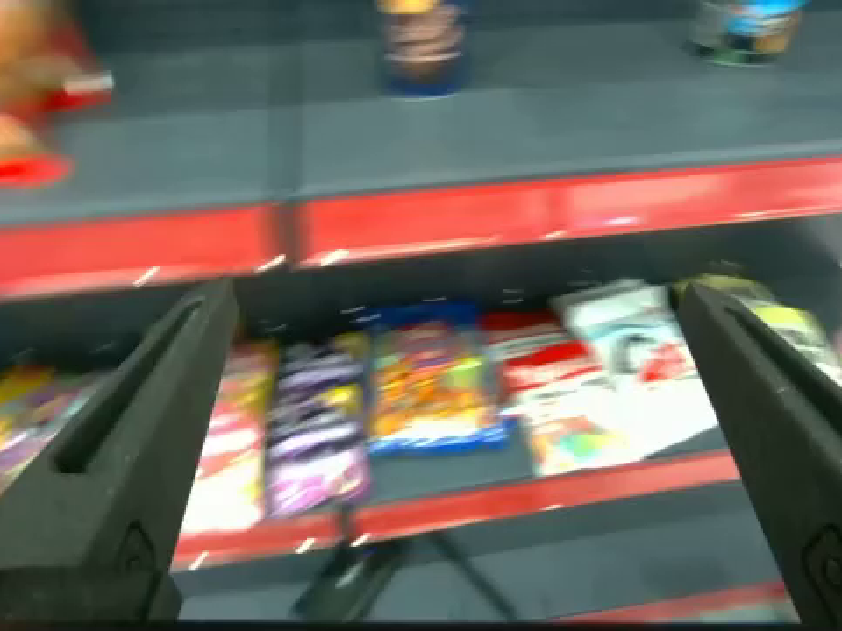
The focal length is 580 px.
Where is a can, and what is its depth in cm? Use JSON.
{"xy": [441, 46], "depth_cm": 43.6}
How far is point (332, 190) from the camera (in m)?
0.368
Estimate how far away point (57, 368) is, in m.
0.791
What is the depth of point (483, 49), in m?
0.546
